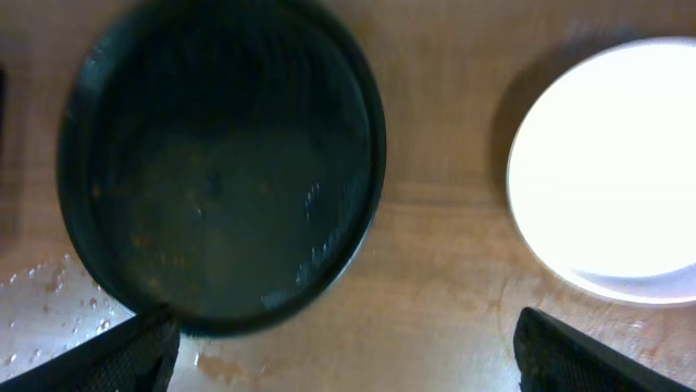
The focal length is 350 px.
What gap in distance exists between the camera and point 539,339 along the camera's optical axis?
8.3 centimetres

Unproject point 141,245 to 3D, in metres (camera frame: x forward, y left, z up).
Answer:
(0.379, 0.219, -0.055)

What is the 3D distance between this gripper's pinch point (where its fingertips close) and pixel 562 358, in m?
0.051

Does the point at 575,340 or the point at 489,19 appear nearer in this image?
the point at 575,340

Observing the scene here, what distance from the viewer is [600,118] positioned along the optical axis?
28.6 cm

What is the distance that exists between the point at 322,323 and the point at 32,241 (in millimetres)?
371

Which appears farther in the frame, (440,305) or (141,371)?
(440,305)

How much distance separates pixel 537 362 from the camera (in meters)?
0.084

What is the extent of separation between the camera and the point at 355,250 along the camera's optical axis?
0.314 metres

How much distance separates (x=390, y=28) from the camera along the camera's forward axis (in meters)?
0.335

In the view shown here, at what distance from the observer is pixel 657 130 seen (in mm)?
277

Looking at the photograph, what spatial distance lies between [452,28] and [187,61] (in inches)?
10.86

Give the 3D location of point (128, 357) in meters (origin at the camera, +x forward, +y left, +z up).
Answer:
(0.074, 0.046, -0.035)

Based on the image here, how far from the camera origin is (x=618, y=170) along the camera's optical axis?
11.13 inches

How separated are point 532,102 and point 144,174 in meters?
0.395

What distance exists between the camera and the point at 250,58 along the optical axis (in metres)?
0.363

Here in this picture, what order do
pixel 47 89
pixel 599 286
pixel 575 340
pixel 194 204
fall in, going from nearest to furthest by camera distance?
pixel 575 340 < pixel 599 286 < pixel 194 204 < pixel 47 89

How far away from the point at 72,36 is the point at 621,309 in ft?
2.091

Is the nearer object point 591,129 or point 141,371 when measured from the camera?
point 141,371

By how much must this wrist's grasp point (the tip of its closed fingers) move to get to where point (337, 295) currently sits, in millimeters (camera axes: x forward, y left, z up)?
(237, 7, -60)

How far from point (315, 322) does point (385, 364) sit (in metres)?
0.074

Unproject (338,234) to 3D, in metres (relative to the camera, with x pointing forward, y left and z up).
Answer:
(0.330, 0.006, -0.037)

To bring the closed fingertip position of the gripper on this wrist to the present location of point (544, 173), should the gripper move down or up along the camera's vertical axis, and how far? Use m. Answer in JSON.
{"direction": "up", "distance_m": 0.052}

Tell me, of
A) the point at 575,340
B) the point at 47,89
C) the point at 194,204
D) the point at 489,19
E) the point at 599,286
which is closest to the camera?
the point at 575,340

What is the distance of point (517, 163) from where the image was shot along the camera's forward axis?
0.925 feet

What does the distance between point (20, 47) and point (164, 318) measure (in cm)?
55.2

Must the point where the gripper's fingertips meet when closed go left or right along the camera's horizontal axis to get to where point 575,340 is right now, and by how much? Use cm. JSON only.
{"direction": "right", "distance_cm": 4.8}
